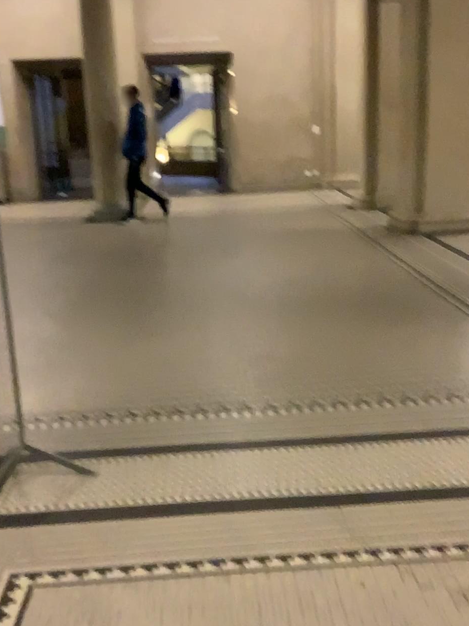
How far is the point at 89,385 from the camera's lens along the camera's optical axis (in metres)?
4.78

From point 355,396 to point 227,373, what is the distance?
84cm

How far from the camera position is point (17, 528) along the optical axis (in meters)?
3.15

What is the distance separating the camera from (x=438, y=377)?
4741 millimetres

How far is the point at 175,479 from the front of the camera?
11.7 feet

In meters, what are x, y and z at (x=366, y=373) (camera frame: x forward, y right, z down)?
(4.86, 0.80, 0.37)

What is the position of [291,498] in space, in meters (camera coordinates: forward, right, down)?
(3.34, 0.24, 0.77)

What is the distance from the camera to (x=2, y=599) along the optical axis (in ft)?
8.84

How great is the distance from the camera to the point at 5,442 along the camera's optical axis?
4002 mm

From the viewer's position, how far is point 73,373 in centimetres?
497

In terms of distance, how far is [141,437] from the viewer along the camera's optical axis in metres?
4.05

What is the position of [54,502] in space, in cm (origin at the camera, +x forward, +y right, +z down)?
(336, -75, 79)

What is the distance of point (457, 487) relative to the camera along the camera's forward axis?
133 inches
